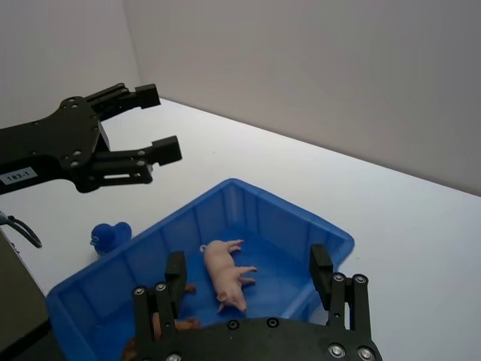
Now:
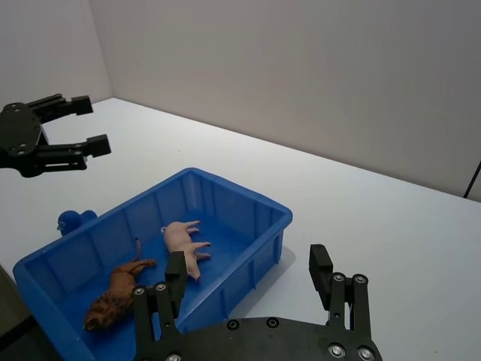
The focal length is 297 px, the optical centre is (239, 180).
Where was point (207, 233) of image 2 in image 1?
[250, 253]
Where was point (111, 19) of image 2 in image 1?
[143, 11]
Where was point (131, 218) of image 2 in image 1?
[169, 236]
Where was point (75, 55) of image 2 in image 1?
[106, 49]
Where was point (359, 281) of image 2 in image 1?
on the gripper
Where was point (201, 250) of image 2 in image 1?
[245, 275]
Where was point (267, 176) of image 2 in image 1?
[311, 185]
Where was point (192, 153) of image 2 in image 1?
[227, 156]
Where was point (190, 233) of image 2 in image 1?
[232, 253]
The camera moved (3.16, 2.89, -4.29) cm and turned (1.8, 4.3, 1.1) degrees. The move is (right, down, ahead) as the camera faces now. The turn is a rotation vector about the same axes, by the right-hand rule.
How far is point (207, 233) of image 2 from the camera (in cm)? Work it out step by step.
Match in image 1: (250, 253)
Lens distortion: small
With the camera's turn undone = (250, 253) rotated by (-1.8, -4.3, -1.1) degrees = (229, 263)
Parallax in y = 263 - 233 = 30 px
Pixels from centre = 263 - 180 = 83 px
Depth = (focal length * move down - pixels from centre * move ahead) / parallax = (297 * 2.89 - 83 * (-4.29)) / 30 = (858.33 - (-356.07)) / 30 = 1214.4 / 30 = 40.5 cm
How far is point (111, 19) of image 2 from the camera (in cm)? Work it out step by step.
Match in image 1: (143, 11)
Lens distortion: small
With the camera's turn undone = (143, 11) rotated by (-1.8, -4.3, -1.1) degrees = (116, 21)
Parallax in x = 116 - 111 = 5 px, too small to triangulate
Depth by eye ~ 78.0 cm
